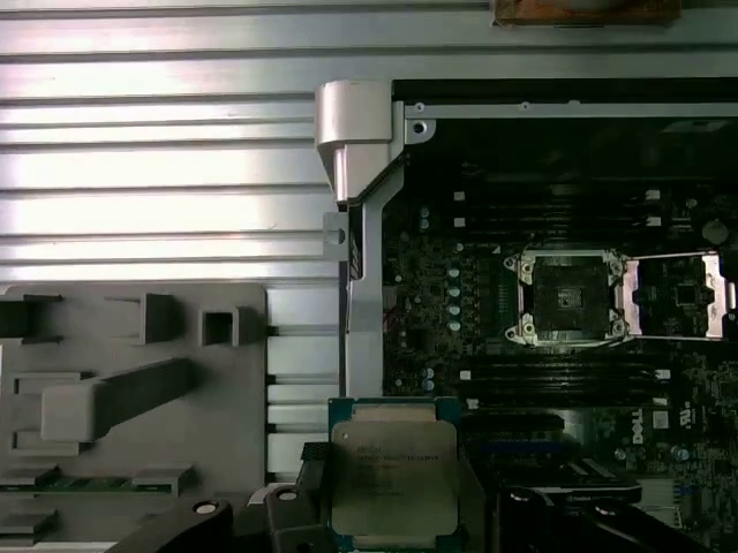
please estimate depth for the cpu at pixel column 393, row 475
In inches, please. Digits only.

6.0

Less than 35 inches from the camera: is that where the spot at column 134, row 271 is? Answer yes or no.

Yes

Is it the spot at column 338, row 292 or the spot at column 328, row 447 that's closer to the camera?

spot at column 328, row 447

